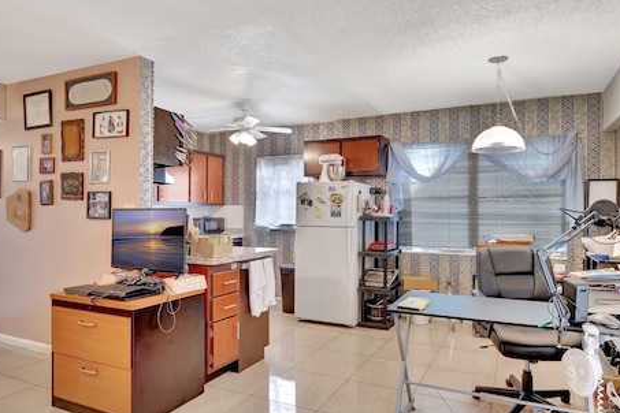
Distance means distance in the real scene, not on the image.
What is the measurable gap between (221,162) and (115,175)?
2.93 m

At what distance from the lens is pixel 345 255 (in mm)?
4576

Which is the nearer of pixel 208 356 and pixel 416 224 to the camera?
pixel 208 356

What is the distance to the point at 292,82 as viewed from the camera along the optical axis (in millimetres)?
4082

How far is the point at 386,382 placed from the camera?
3.09 m

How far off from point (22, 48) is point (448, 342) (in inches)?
183

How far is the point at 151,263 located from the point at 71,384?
0.93m

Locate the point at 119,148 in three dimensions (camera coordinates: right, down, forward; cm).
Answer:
(-159, -49, 355)

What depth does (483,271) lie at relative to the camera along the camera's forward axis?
293 cm

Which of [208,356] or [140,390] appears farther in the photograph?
[208,356]

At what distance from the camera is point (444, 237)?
195 inches

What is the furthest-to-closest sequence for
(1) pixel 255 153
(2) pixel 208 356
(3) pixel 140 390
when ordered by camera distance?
(1) pixel 255 153, (2) pixel 208 356, (3) pixel 140 390

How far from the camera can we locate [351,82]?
397cm

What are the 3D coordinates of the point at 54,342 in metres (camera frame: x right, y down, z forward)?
(-1.72, 0.93, 2.85)

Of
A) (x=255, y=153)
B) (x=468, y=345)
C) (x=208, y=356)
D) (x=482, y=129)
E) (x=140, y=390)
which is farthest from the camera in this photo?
(x=255, y=153)

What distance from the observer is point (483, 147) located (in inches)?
130

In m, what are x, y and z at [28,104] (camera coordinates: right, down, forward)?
(-2.73, -0.99, 4.20)

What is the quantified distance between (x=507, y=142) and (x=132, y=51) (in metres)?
3.19

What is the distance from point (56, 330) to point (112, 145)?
156cm

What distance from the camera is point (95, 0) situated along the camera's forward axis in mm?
2627

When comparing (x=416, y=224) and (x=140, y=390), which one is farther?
(x=416, y=224)

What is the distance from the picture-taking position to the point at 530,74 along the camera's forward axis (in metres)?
3.57

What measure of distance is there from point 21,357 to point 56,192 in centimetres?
155
